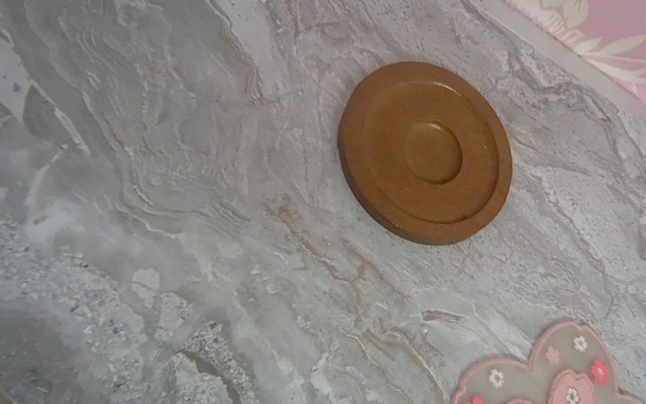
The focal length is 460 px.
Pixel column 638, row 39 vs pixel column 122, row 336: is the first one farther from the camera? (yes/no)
yes

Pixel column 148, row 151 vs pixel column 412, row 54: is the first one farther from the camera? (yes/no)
no

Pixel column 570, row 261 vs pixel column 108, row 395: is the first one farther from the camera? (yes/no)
yes

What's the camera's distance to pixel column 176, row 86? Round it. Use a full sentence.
Pixel column 176, row 86 sits 28 cm from the camera.

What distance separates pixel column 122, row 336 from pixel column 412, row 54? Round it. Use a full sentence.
A straight line from pixel column 122, row 336 to pixel column 412, row 54 would be 22 cm long.

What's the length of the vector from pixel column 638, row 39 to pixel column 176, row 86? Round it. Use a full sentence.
The actual distance between pixel column 638, row 39 and pixel column 176, row 86 is close to 32 cm.

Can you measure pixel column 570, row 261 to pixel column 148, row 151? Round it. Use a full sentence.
Going straight from pixel column 570, row 261 to pixel column 148, row 151 covers 25 cm.

